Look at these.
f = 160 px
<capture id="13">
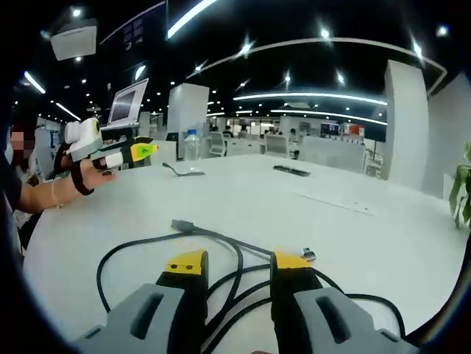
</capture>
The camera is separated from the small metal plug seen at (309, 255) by 14.7 centimeters.
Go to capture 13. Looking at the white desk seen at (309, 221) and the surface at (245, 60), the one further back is the surface at (245, 60).
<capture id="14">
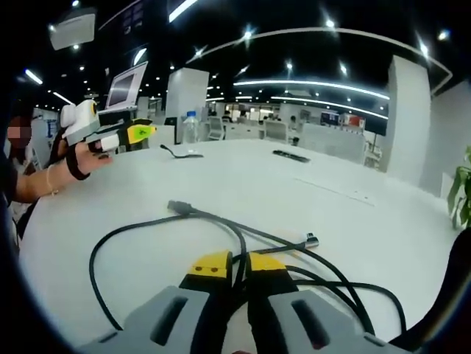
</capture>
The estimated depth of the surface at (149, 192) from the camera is 22.5 centimeters.
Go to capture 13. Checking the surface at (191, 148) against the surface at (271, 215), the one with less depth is the surface at (271, 215).
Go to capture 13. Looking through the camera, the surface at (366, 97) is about 305.1 centimeters away.
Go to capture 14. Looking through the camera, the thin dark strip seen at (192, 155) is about 46.3 centimeters away.
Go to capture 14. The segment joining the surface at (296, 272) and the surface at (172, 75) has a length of 552.1 centimeters.
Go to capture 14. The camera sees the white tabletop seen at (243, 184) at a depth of 29.9 centimeters.
